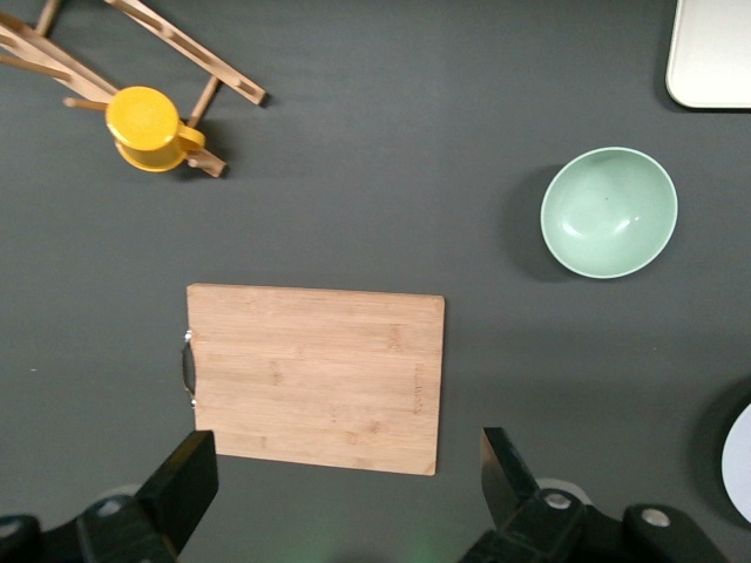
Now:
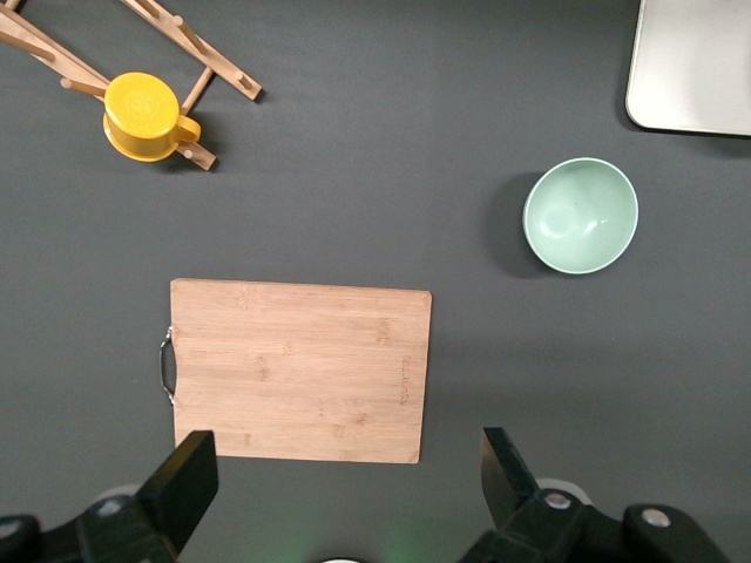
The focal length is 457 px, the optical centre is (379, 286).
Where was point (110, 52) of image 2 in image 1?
[127, 67]
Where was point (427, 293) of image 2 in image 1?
[440, 299]
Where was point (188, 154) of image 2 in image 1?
[192, 163]
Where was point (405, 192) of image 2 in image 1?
[415, 192]
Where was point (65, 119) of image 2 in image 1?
[90, 134]
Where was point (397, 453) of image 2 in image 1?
[412, 463]
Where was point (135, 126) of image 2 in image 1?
[136, 139]
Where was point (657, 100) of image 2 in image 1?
[705, 75]
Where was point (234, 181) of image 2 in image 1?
[243, 187]
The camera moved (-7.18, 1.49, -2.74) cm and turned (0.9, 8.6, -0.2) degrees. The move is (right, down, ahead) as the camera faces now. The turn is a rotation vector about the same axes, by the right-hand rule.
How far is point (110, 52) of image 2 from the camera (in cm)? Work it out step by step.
Same point in image 1: (127, 67)
Lens distortion: small
Corrected for the turn = (127, 67) rotated by (-0.9, -8.6, 0.2) degrees = (32, 53)
Parallax in x = 32 − 110 = -78 px
Pixels from centre = 32 − 379 = -347 px
Depth = (focal length × move right − pixels from centre × move ahead) / parallax = (457 × (-7.18) − (-347) × (-2.74)) / (-78) = (-3281.26 − 950.78) / (-78) = -4232.04 / (-78) = 54.3 cm
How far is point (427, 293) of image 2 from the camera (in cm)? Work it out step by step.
Same point in image 1: (440, 299)
Lens distortion: small
Corrected for the turn = (440, 299) rotated by (-0.9, -8.6, 0.2) degrees = (371, 306)
Parallax in x = 371 − 427 = -56 px
Pixels from centre = 371 − 379 = -8 px
Depth = (focal length × move right − pixels from centre × move ahead) / parallax = (457 × (-7.18) − (-8) × (-2.74)) / (-56) = (-3281.26 − 21.92) / (-56) = -3303.18 / (-56) = 59.0 cm
